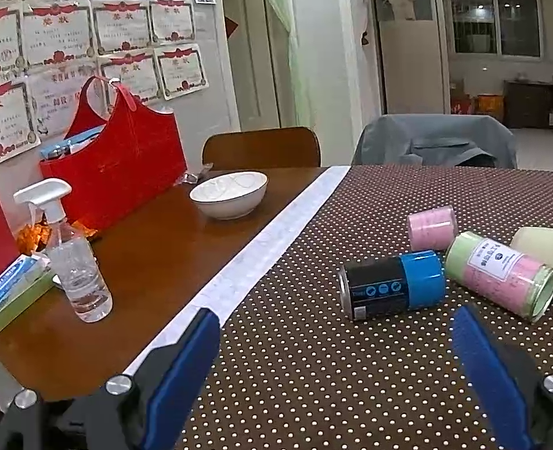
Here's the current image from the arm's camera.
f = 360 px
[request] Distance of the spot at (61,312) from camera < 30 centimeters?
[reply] No.
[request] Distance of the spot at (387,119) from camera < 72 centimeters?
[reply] No.
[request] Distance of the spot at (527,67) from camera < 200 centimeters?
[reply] No.
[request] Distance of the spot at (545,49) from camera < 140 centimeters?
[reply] No.
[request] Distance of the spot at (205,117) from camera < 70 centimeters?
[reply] No.
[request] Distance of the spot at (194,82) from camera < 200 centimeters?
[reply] Yes.
